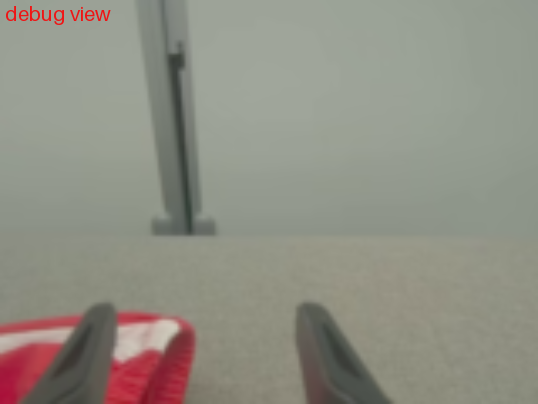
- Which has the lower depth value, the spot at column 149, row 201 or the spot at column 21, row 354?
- the spot at column 21, row 354
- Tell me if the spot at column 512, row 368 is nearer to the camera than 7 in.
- nope
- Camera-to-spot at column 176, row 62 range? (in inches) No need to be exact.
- 26 in
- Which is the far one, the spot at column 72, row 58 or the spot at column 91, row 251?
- the spot at column 72, row 58
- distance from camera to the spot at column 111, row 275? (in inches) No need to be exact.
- 14 in
